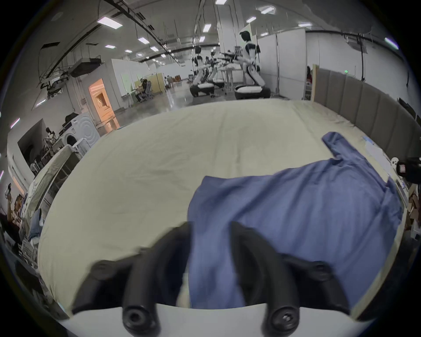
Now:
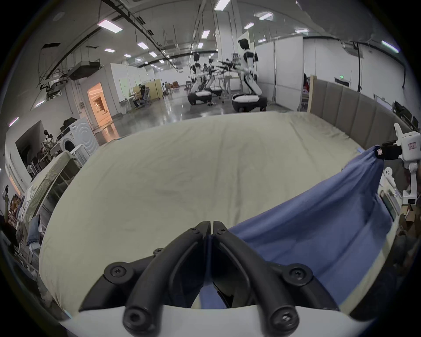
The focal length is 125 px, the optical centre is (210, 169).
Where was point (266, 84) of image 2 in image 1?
[269, 76]
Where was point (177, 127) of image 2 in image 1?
[176, 114]
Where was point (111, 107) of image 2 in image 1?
[113, 102]
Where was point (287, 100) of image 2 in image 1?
[290, 91]
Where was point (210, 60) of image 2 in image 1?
[212, 53]
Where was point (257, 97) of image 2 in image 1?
[260, 87]
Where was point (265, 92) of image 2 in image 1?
[268, 83]
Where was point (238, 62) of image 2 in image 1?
[240, 54]
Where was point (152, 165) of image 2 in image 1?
[149, 148]
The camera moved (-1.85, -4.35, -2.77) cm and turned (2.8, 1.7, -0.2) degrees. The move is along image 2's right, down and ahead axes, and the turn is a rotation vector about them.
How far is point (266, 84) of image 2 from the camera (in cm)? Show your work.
Match in image 1: (269, 76)
Lens distortion: too large to triangulate
Depth ≈ 289.4 cm
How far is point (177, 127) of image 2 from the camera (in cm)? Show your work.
Match in image 1: (176, 114)
Lens distortion: too large to triangulate
Depth ≈ 75.7 cm
